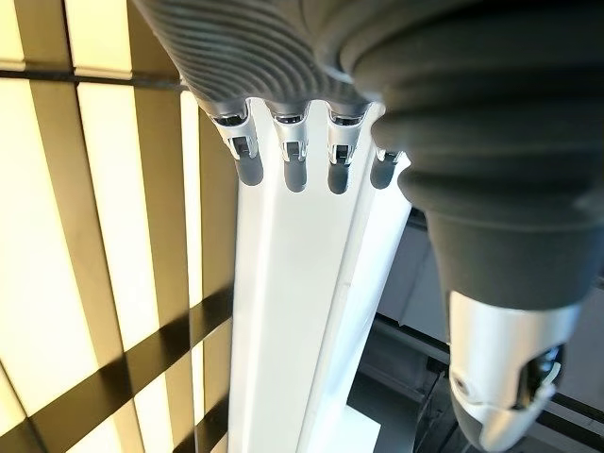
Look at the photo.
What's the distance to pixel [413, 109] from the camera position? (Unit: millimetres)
63 millimetres.
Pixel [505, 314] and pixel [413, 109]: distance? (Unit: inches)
2.1 inches.
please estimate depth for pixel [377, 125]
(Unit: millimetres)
74 millimetres.
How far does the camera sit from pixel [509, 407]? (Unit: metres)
0.084 metres.
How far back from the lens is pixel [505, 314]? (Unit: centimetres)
7.2 centimetres.
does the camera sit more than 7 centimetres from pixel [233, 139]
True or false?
True.
